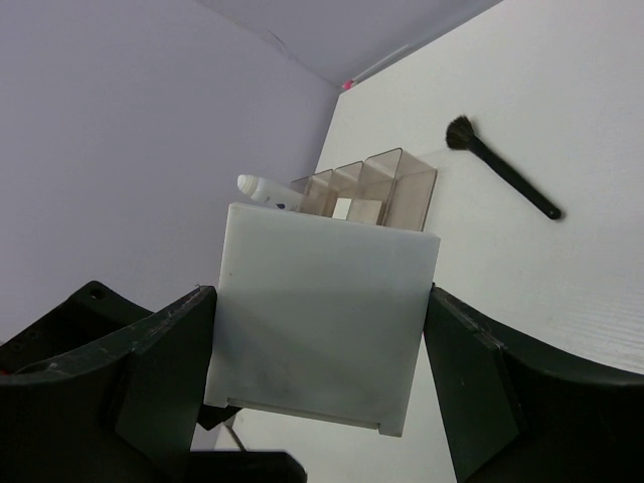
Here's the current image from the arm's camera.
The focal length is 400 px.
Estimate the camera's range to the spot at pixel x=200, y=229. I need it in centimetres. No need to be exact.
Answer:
That's 74 cm.
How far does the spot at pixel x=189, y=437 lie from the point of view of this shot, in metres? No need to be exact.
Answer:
0.12 m.
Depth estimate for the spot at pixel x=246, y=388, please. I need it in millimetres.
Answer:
It's about 144 mm away.
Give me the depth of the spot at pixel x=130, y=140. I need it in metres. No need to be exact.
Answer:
Approximately 0.68 m.
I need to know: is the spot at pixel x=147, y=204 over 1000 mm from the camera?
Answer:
No.
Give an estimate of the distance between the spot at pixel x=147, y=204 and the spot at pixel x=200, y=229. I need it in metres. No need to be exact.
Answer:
I get 0.10 m.
